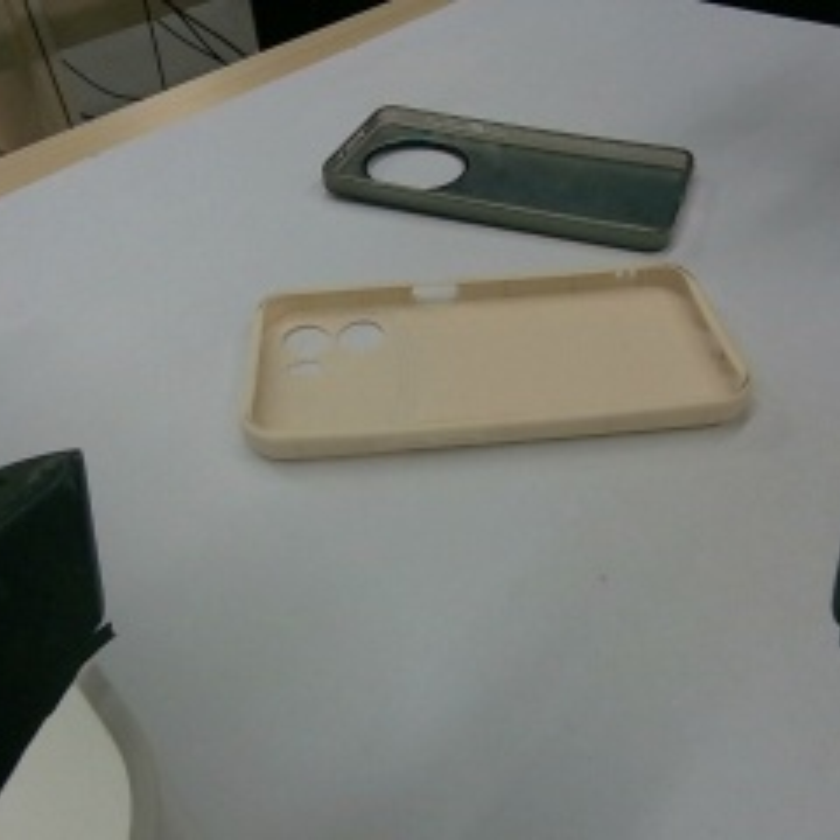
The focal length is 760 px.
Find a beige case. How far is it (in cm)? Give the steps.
Location: (495, 362)
Edges: (250, 380), (728, 344)
Apparent size = √((728 − 250)² + (380 − 344)²) = 479 px
Actual size ≈ 17.2 cm
Depth = focal length × actual size ÷ apparent size = 760 × 17.2 ÷ 479 = 27.3 cm
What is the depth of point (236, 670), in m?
0.195
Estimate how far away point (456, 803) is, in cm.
16.9
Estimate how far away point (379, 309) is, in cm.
30.1
